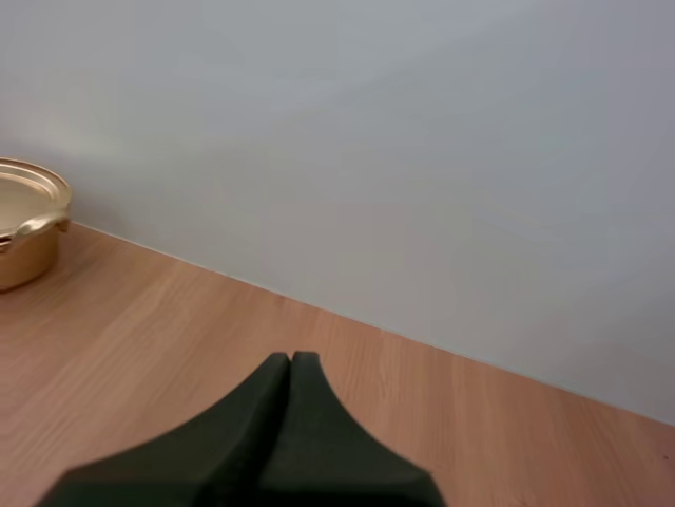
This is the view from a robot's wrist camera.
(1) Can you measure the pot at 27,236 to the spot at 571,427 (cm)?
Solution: 56.8 cm
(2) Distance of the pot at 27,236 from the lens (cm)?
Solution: 35.8 cm
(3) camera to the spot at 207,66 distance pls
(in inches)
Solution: 14.8 in
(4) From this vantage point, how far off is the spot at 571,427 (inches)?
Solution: 17.2 in
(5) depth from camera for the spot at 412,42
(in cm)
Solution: 33.4 cm
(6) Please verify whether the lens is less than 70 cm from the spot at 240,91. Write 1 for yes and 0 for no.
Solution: 1
